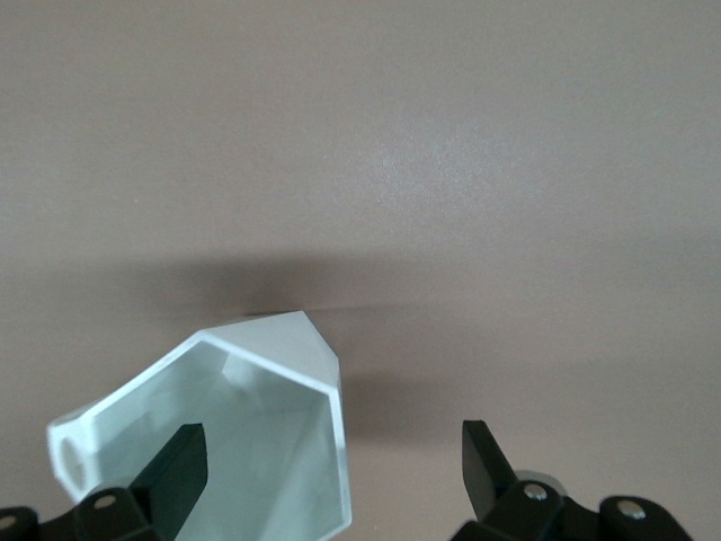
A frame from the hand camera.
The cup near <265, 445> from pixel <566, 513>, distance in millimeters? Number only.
142
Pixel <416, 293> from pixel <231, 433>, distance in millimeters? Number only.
114
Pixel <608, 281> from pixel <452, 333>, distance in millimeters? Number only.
88
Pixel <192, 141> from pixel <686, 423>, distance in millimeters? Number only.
306
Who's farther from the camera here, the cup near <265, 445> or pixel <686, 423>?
pixel <686, 423>
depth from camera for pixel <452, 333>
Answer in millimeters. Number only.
233
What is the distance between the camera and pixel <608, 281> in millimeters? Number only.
231
